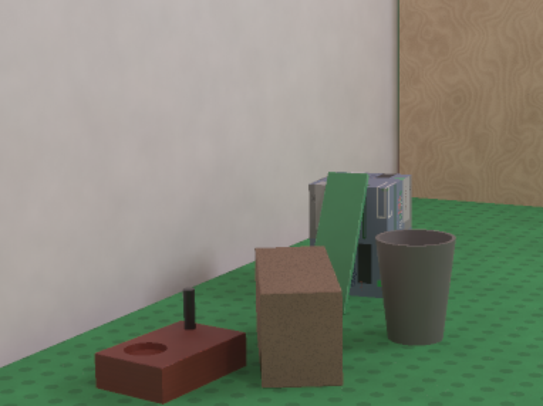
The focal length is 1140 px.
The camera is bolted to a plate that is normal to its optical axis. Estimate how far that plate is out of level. 80 deg
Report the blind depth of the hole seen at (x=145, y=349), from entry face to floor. 0.2 in
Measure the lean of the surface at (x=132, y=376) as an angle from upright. 0 deg
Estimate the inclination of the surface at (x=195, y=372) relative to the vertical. 0 deg
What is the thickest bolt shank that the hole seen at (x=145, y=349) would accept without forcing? 1.3 in
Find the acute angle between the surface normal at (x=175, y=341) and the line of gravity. 0 deg
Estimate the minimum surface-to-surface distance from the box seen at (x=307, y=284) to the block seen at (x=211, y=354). 0.4 in
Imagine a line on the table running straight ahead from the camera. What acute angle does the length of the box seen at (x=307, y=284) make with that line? 2 deg
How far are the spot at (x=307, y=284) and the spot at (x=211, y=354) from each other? 3.6 in
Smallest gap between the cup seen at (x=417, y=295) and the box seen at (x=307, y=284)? 1.6 in
